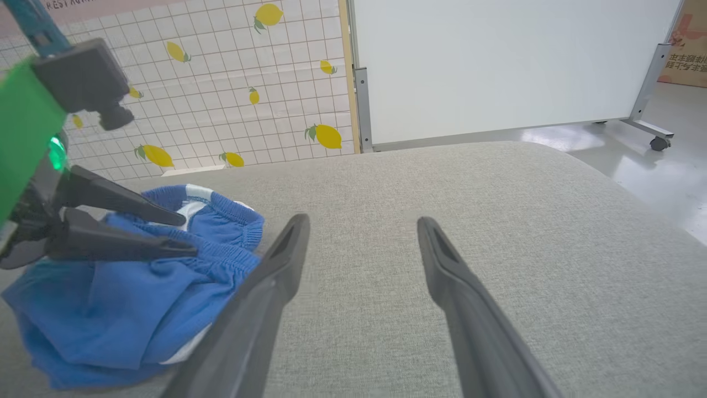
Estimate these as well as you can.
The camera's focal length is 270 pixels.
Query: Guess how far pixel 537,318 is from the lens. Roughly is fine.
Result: 7 inches
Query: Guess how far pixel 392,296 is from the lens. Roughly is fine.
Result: 8 inches
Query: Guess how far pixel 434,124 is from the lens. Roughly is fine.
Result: 43 inches
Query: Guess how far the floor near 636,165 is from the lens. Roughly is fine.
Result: 37 inches
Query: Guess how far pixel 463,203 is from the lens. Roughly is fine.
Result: 11 inches
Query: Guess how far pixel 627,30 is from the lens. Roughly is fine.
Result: 36 inches
